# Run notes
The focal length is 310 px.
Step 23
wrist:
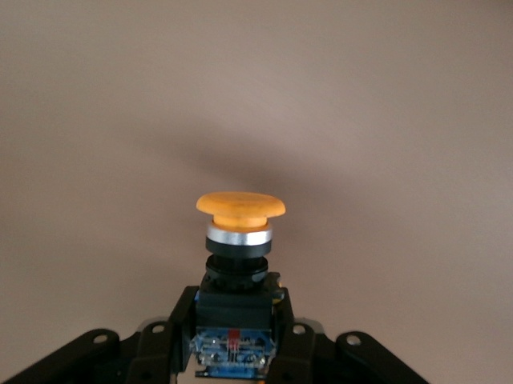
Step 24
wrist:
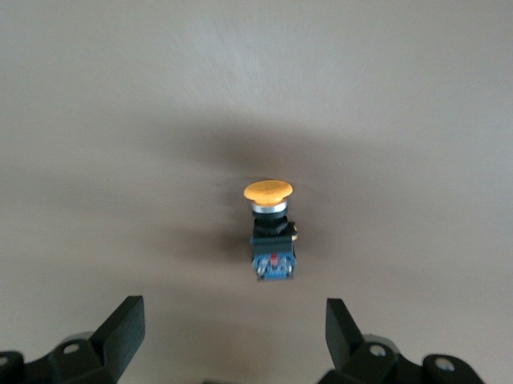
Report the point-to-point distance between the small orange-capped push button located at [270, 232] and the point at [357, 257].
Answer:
9.1 centimeters
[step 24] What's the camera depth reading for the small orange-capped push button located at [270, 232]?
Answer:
24.6 centimeters
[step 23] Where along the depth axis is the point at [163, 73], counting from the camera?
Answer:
34.0 centimeters
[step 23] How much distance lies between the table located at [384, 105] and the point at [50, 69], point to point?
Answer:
37.4 centimeters
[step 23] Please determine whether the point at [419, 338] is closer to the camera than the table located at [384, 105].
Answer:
no
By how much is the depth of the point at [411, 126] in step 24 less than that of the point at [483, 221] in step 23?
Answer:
12.1 centimeters
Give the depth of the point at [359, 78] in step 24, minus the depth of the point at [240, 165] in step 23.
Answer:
-12.3 centimeters
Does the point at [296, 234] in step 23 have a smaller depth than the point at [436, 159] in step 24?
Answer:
no
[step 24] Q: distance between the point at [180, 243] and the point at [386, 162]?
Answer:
19.0 centimeters
